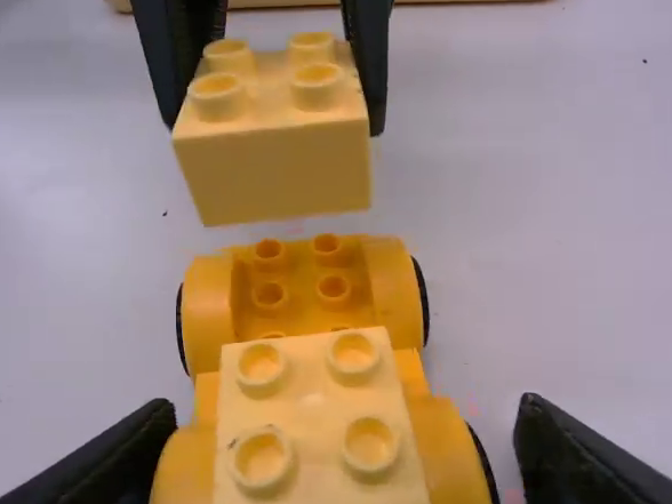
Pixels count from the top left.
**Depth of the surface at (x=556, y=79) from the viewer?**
0.254 m

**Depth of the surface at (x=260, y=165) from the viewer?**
0.074 m

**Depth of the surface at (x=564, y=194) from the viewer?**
0.177 m

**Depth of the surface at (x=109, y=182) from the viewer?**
0.191 m

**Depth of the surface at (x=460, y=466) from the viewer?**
0.067 m

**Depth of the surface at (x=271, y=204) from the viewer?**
0.079 m

